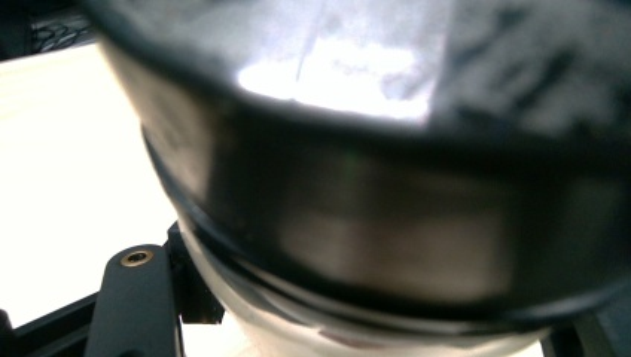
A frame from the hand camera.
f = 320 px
Is the gap between the camera and pixel (x=14, y=222) smaller than 47 centimeters?
Answer:
Yes
What's the camera depth reading for pixel (x=152, y=211)?
Answer:
24.0 centimeters
Verify: pixel (x=106, y=131) has smaller depth from the camera than pixel (x=79, y=203).
Answer:
No
Of pixel (x=109, y=228) and pixel (x=61, y=161), which has the smaller depth?
Answer:
Pixel (x=109, y=228)
Estimate how far from the lens pixel (x=15, y=198) is.
Answer:
24.7 centimeters
